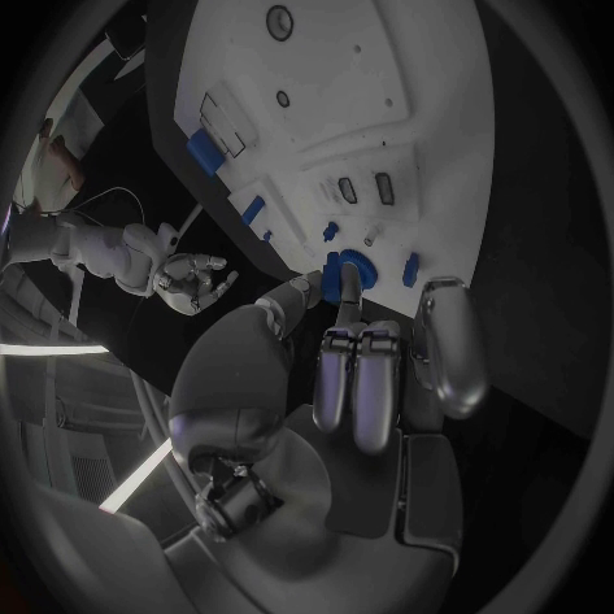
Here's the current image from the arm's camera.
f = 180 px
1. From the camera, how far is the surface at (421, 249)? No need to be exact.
~141 millimetres
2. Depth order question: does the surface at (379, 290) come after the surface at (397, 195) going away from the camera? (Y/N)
Y
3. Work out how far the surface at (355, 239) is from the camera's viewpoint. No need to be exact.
~198 millimetres
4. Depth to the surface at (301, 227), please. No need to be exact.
~252 millimetres
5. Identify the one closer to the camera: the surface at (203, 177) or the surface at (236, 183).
The surface at (236, 183)
